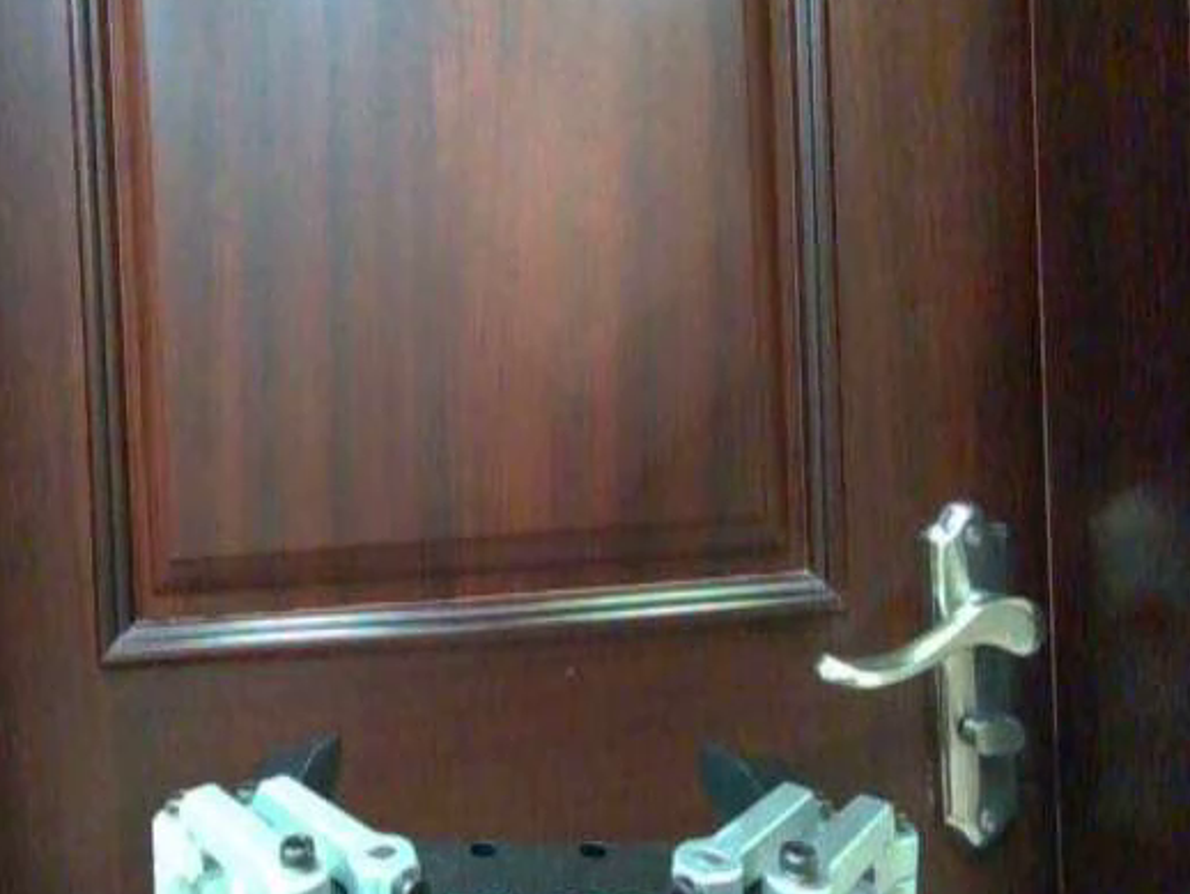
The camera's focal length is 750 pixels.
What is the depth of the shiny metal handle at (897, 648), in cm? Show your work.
Real size ≈ 11.3 cm
Edge pixels: (815, 667), (1039, 617)
Apparent size = sqrt((1039 - 815)^2 + (667 - 617)^2) = 230 px
Distance from the camera = focal length * real size / apparent size = 750 * 11.3 / 230 = 36.8 cm
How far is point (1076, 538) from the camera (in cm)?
39.9
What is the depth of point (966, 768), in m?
0.415
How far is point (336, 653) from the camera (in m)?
0.443
